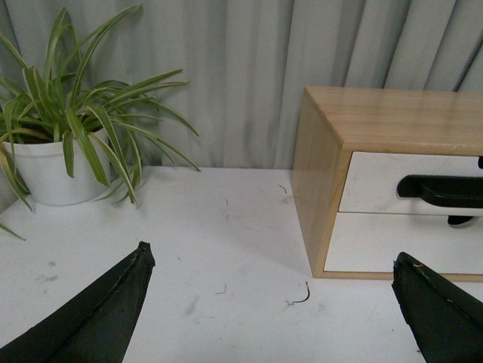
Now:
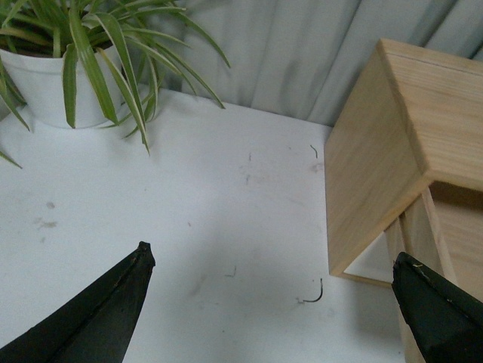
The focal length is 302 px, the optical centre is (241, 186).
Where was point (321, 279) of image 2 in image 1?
[306, 282]
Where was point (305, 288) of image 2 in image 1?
[292, 292]
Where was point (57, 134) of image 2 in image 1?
[57, 210]
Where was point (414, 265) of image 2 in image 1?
on the gripper
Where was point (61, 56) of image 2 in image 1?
[61, 140]
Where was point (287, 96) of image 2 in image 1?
[251, 151]
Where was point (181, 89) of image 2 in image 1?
[161, 163]
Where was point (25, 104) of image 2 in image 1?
[28, 193]
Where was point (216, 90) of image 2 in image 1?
[191, 158]
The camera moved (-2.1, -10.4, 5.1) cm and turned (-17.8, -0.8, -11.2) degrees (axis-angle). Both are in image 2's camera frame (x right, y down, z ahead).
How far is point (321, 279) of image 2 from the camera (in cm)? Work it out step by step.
Same point in image 1: (306, 282)
Lens distortion: small
With the camera's turn undone = (306, 282) rotated by (17.8, 0.8, 11.2) degrees = (297, 196)
Parallax in y = 196 − 279 = -83 px
Pixels from centre = 196 − 186 = 10 px
Depth = (focal length × move down − pixels from centre × move ahead) / parallax = (302 × (-10.4) − 10 × 5.1) / (-83) = (-3140.8 − 51) / (-83) = -3191.8 / (-83) = 38.5 cm
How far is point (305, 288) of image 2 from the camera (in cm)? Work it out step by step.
Same point in image 1: (292, 292)
Lens distortion: small
With the camera's turn undone = (292, 292) rotated by (17.8, 0.8, 11.2) degrees = (282, 202)
Parallax in y = 202 − 288 = -86 px
Pixels from centre = 202 − 186 = 16 px
Depth = (focal length × move down − pixels from centre × move ahead) / parallax = (302 × (-10.4) − 16 × 5.1) / (-86) = (-3140.8 − 81.6) / (-86) = -3222.4 / (-86) = 37.5 cm
